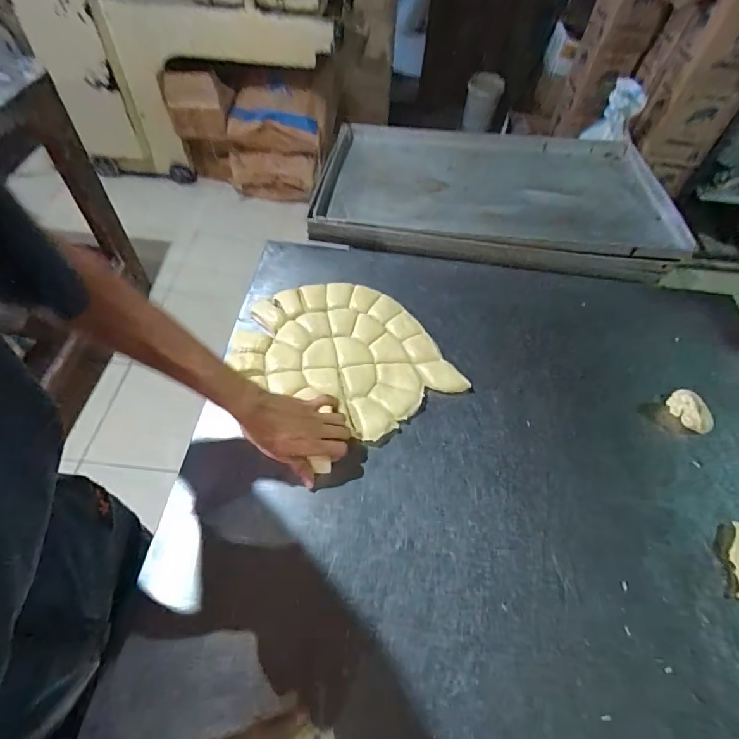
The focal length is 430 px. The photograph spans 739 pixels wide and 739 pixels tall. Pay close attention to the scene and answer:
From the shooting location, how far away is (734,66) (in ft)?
4.597

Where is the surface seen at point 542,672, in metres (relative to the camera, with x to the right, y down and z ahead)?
(0.186, 0.326, 0.465)

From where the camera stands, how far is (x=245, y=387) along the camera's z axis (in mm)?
495

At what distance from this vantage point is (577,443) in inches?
24.50

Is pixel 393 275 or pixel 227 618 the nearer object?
pixel 227 618

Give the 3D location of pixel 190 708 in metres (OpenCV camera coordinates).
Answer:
(-0.179, 0.339, 0.432)

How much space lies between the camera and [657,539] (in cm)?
54.1

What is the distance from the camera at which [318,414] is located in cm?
54.6

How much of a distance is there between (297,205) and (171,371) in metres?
1.852

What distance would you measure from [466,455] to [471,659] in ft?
0.785

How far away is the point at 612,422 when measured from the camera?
0.644m

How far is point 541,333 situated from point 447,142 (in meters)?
0.596

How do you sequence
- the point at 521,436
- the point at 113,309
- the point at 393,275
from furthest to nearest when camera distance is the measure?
the point at 393,275, the point at 521,436, the point at 113,309

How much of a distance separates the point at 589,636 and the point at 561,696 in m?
0.070

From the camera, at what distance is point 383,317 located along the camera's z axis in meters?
0.705

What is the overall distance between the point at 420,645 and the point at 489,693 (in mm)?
81

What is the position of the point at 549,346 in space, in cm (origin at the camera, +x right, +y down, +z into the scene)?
(30.3, -3.9, 72.8)

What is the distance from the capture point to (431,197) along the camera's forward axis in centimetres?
91.8

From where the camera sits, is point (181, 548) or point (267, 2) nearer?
point (181, 548)

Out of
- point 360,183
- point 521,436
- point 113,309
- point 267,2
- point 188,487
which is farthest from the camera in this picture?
point 267,2

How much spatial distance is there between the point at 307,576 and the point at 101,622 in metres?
0.216

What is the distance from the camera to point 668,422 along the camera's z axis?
0.639 m

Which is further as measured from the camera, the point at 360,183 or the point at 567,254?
the point at 360,183
